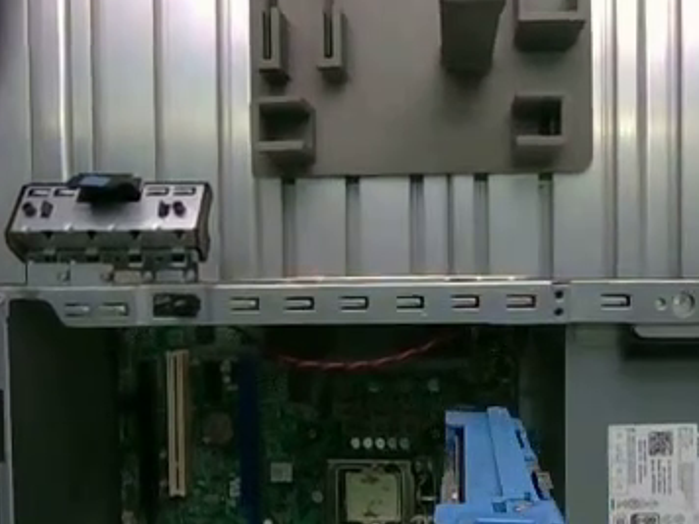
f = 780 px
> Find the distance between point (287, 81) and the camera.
19.0 in
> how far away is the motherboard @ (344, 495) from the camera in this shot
18.1 in
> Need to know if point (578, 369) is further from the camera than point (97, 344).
No
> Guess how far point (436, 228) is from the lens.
18.8 in
